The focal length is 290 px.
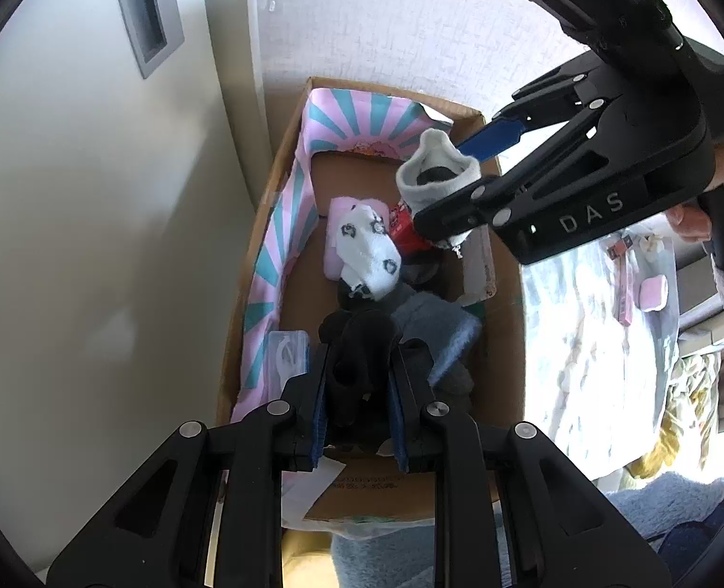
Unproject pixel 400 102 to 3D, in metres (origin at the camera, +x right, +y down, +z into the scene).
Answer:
(0.038, -0.184, 0.235)

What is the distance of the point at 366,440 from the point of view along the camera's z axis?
10.2cm

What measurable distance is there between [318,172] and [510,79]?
0.749ft

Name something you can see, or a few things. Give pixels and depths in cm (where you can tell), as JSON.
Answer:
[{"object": "pale patterned sheet", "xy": [590, 346], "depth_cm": 30.5}, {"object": "grey-blue cloth", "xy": [439, 327]}, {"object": "black sock", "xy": [361, 355], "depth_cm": 10.5}, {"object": "cardboard box", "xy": [505, 294], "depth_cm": 18.6}]

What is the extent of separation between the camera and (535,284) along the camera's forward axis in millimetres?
318

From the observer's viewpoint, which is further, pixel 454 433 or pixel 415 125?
pixel 415 125

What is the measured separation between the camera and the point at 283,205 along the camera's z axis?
0.200 metres

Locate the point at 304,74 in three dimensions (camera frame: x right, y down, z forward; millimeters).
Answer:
(-58, -228, 236)

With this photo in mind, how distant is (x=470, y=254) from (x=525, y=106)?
12.8 cm

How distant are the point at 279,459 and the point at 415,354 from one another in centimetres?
6.4

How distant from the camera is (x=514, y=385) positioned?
166mm

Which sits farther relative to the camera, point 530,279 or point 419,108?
point 530,279

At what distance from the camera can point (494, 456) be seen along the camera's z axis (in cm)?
6.6

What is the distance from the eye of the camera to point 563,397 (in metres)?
0.274

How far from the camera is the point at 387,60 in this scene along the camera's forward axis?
213mm

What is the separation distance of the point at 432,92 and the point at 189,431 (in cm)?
32.2

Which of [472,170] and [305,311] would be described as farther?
[305,311]

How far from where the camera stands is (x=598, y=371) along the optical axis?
29.4 centimetres
